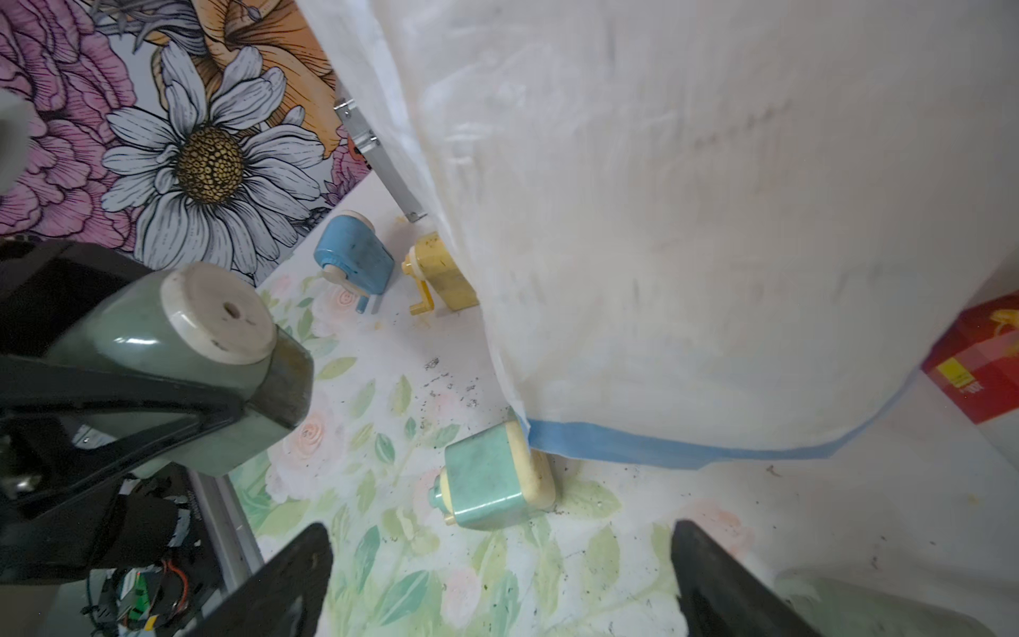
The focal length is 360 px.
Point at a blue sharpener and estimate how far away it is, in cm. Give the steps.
Location: (352, 255)
Edges: (331, 282), (377, 236)
Apparent size = sqrt((377 - 331)^2 + (282 - 236)^2) = 65 px
True size: about 7.4 cm
Distance from the camera = focal length * true size / apparent size = 360 * 7.4 / 65 = 41.0 cm
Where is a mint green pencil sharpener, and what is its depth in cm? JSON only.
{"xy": [493, 487], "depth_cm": 23.5}
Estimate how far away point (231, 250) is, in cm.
56.3
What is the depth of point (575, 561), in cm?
26.9
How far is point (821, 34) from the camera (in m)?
0.061
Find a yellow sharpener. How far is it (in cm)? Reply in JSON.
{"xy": [430, 264], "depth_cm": 36.0}
